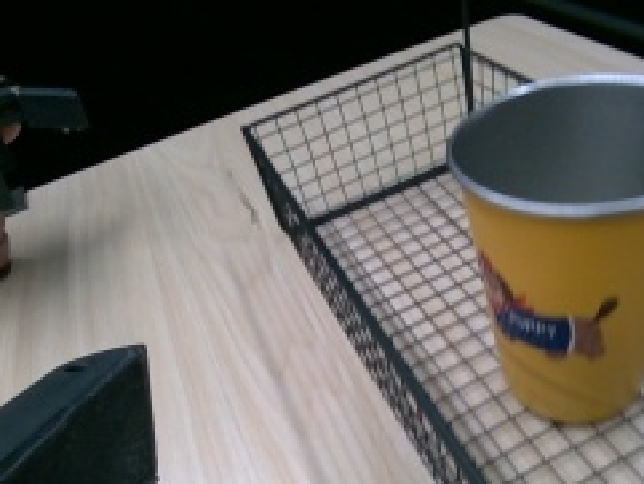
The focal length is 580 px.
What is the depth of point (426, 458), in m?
0.243
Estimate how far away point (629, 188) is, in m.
0.224
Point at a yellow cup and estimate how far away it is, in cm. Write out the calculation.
Position in the image: (586, 161)
Endpoints: (503, 371), (619, 75)
Apparent size = √((619 − 503)² + (371 − 75)²) = 318 px
True size ≈ 11.8 cm
Distance from the camera = focal length × true size / apparent size = 580 × 11.8 / 318 = 21.5 cm
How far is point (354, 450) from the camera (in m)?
0.253
